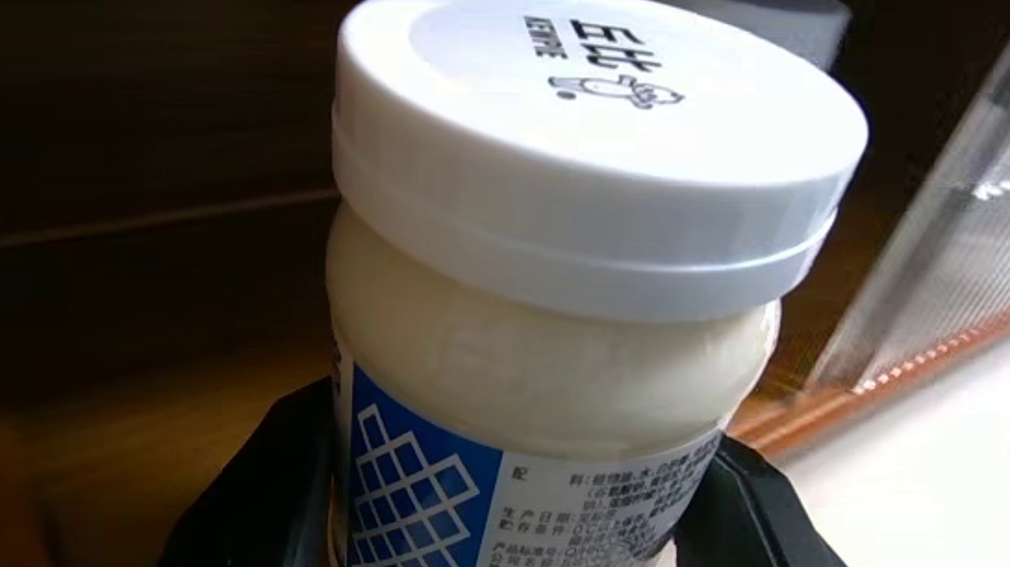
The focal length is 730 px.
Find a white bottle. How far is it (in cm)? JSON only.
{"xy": [593, 182], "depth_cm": 5.5}
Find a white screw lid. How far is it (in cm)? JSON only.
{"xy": [577, 151], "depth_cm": 5.6}
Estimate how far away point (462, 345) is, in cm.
6.7
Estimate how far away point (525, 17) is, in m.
0.081
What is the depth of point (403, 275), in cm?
6.8
